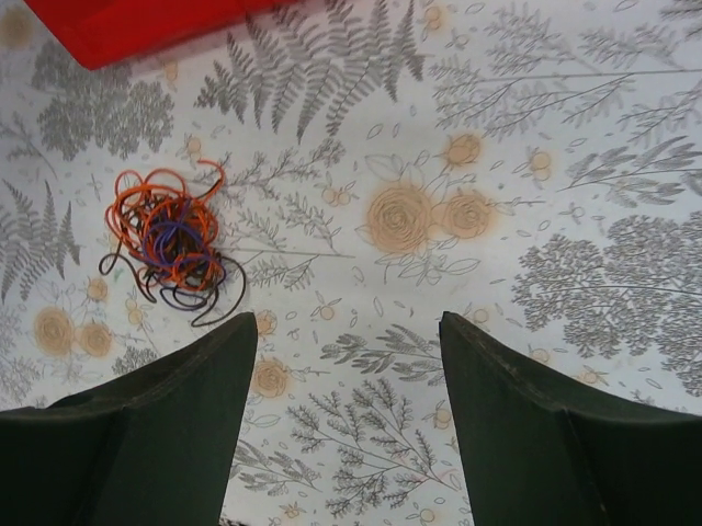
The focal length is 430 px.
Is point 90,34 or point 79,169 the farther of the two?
point 79,169

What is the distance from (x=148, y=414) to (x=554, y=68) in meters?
0.267

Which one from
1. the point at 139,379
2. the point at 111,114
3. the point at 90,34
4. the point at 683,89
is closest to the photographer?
the point at 139,379

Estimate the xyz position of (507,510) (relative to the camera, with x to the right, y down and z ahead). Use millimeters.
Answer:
(32, 49, 87)

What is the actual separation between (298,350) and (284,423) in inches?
2.14

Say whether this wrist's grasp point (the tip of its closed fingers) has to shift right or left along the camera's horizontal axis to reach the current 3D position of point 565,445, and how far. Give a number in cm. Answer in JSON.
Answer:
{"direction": "right", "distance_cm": 3.3}

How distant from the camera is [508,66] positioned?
249 mm

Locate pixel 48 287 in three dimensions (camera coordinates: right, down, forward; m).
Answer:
(-0.242, 0.016, 0.341)

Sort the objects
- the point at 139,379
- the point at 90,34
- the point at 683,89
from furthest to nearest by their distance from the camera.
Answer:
the point at 90,34, the point at 683,89, the point at 139,379

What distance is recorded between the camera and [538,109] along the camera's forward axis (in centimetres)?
24.7

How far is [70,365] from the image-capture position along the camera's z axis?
0.341 m

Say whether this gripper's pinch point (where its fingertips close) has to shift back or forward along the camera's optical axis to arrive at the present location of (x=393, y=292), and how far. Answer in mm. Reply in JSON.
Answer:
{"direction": "forward", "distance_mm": 126}

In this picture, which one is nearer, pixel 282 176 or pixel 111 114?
pixel 282 176

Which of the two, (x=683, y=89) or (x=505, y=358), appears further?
(x=683, y=89)

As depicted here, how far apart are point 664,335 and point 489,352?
0.199 meters

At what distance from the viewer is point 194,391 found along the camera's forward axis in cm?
9.2

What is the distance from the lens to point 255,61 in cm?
28.6

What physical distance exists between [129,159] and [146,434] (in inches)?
11.63

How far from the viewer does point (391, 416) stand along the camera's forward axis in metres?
0.281

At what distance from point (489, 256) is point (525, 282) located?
0.084 ft

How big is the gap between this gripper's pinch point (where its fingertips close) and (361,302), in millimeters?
132

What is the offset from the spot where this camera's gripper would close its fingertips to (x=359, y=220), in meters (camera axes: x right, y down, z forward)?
(0.006, -0.049, 0.128)

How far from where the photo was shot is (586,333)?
0.250m

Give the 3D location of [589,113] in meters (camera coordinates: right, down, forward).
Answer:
(0.135, -0.087, 0.241)

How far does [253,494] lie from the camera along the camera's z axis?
31.0 centimetres

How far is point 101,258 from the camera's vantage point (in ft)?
1.071

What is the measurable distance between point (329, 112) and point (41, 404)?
1.086 feet
